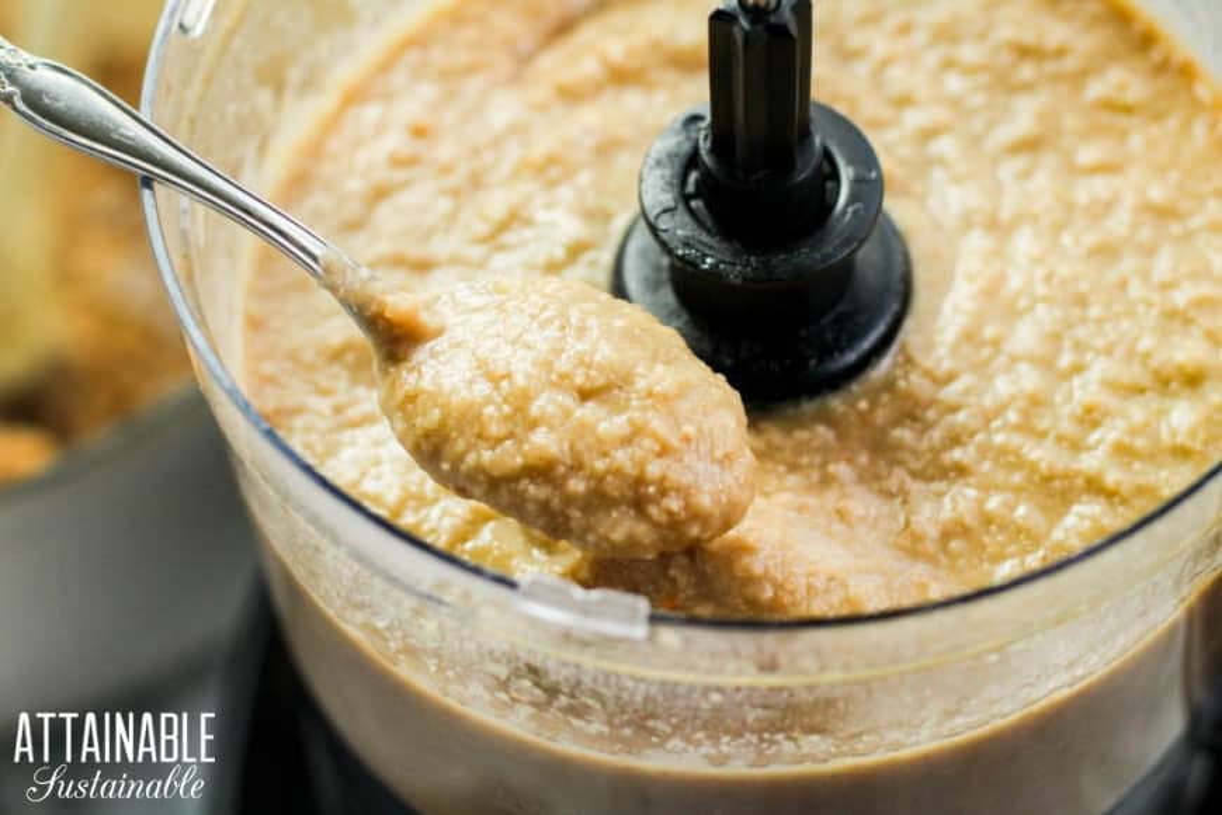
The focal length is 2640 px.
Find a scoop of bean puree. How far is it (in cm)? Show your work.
Position in the image: (561, 411)
Opposite edges: (329, 284), (750, 499)
Apparent size = sqrt((750 - 329)**2 + (499 - 284)**2) = 473 px
Real size ~ 6.6 cm
Distance = focal length * real size / apparent size = 2640 * 6.6 / 473 = 36.8 cm
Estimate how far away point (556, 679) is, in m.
0.37
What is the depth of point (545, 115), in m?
0.45
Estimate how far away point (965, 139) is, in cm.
43.6
